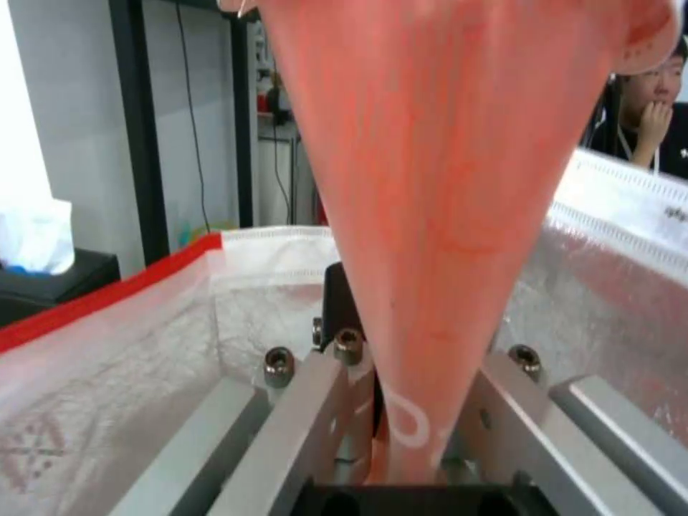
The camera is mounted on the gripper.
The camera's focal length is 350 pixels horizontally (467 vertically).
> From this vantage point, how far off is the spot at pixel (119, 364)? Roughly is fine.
0.16 m or so.
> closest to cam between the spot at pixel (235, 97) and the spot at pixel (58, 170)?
The spot at pixel (58, 170) is closer.
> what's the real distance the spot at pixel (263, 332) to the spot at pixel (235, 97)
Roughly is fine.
It comes to 1.08 m.
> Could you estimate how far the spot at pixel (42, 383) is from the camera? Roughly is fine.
Somewhere near 0.14 m.
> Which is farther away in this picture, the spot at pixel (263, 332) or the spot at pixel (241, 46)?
The more distant is the spot at pixel (241, 46).
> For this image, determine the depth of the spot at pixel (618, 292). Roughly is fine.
Roughly 0.18 m from the viewpoint.
